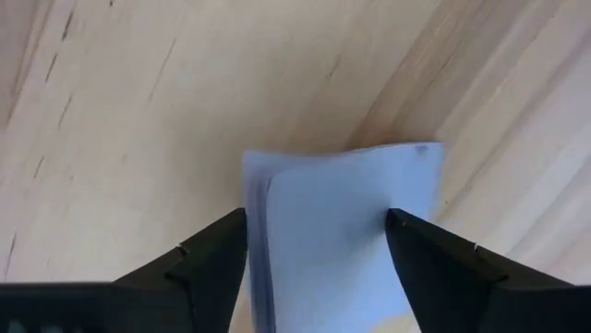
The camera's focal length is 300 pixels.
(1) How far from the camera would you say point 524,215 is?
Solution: 117 mm
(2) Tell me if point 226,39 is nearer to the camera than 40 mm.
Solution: no
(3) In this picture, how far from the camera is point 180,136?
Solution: 106 mm
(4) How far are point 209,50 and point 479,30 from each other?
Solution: 90 mm
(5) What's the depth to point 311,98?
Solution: 103 mm
